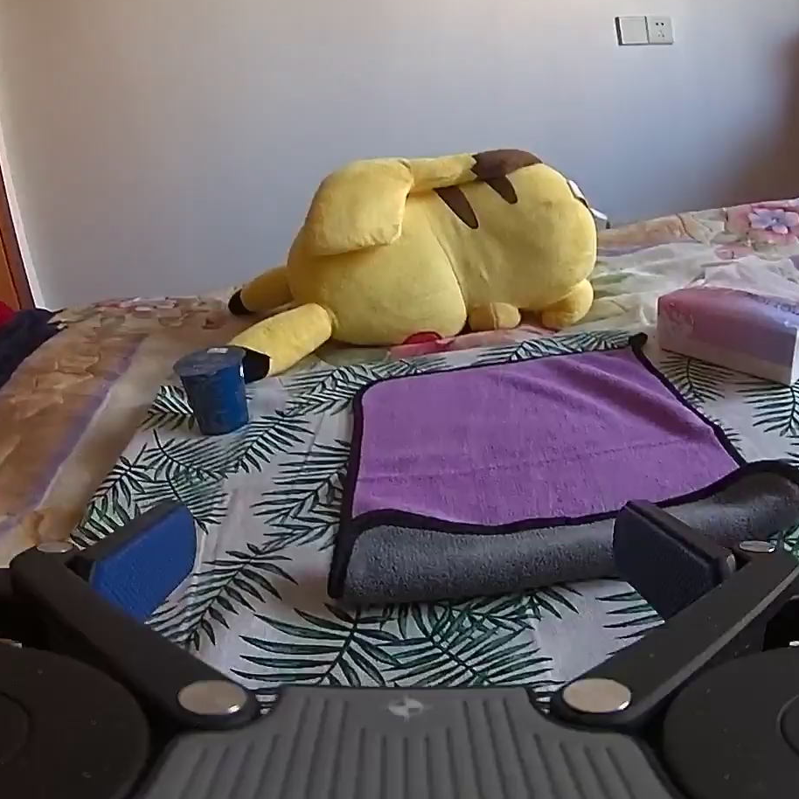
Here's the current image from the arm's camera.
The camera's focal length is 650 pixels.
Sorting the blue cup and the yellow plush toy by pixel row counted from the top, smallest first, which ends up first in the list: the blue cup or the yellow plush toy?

the yellow plush toy

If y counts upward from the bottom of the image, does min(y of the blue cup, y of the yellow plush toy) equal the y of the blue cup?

yes

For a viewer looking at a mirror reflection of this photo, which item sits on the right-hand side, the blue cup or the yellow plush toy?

the blue cup

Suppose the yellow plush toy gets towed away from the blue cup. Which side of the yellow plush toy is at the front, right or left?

right

